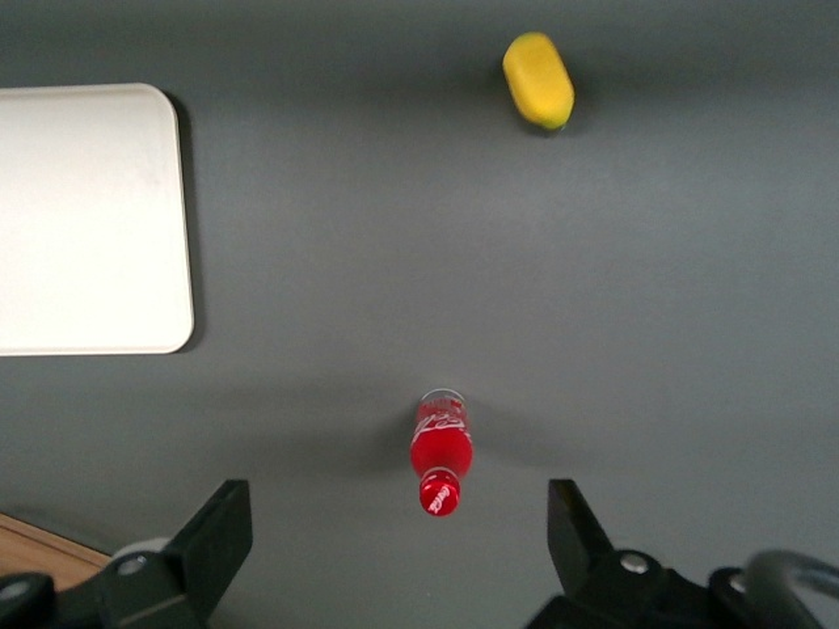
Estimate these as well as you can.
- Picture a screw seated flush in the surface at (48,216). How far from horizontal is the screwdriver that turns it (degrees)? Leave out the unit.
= 90
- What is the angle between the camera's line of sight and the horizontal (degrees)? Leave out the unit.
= 82
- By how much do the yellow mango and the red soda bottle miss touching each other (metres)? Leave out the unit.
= 0.261
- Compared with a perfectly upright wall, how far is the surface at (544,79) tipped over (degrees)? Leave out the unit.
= 85
